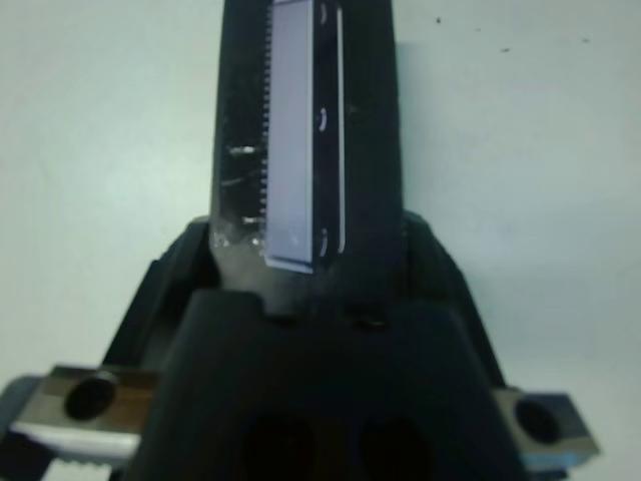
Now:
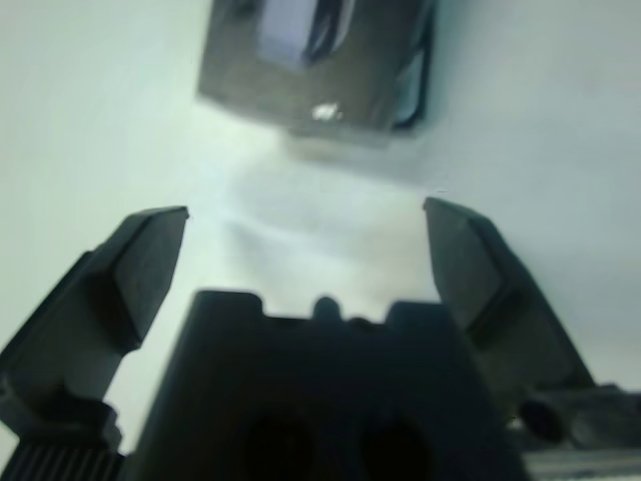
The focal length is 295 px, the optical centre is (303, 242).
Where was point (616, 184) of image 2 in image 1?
[519, 303]
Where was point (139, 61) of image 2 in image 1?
[131, 242]
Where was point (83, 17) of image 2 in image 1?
[73, 206]
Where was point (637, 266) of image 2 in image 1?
[549, 359]
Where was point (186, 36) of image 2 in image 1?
[174, 221]
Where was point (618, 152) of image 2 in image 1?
[515, 281]
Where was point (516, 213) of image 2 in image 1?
hidden
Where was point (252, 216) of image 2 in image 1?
hidden
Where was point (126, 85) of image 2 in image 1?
[119, 262]
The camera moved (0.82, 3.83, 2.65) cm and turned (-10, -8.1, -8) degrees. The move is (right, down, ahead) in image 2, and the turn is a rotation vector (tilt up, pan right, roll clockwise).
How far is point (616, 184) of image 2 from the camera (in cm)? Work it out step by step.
Same point in image 1: (519, 303)
Lens distortion: too large to triangulate
Depth ≈ 9.3 cm
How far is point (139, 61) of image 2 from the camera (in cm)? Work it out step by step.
Same point in image 1: (131, 242)
Lens distortion: small
With the camera's turn undone = (131, 242) rotated by (10, 8.1, 8) degrees = (185, 172)
Shift in y = 172 - 61 = 111 px
Pixels from centre = 172 - 242 = -70 px
Depth = (focal length × move down - pixels from centre × move ahead) / shift = (295 × 3.83 - (-70) × 2.65) / 111 = (1129.85 - (-185.5)) / 111 = 1315.35 / 111 = 11.8 cm
